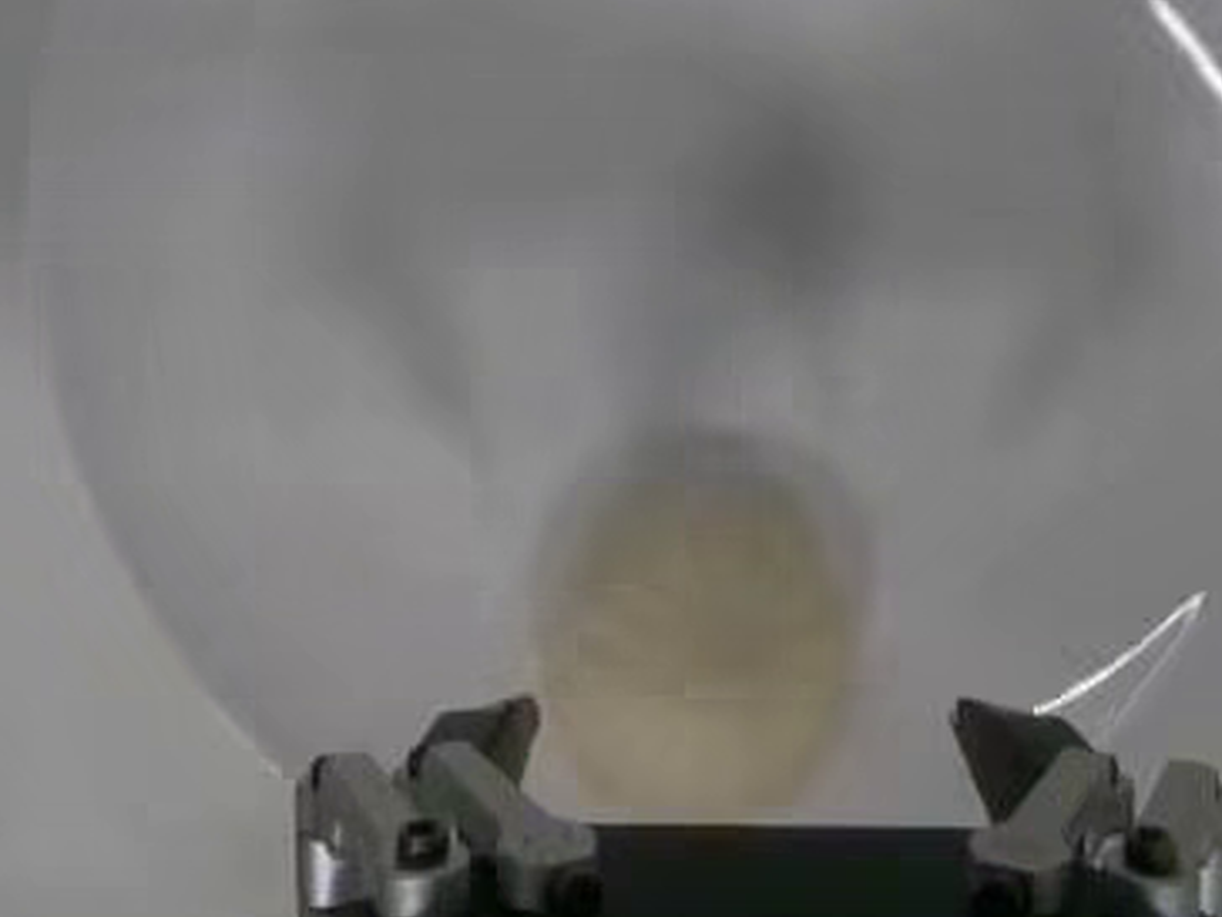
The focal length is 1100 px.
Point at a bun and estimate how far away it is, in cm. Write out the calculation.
Location: (693, 613)
Opposite edges: (538, 644), (854, 644)
Apparent size = 854 − 538 = 316 px
Physical size ≈ 8.7 cm
Depth = focal length × physical size / apparent size = 1100 × 8.7 / 316 = 30.3 cm
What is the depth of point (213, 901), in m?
0.288
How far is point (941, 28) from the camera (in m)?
0.285
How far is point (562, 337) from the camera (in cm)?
28.1
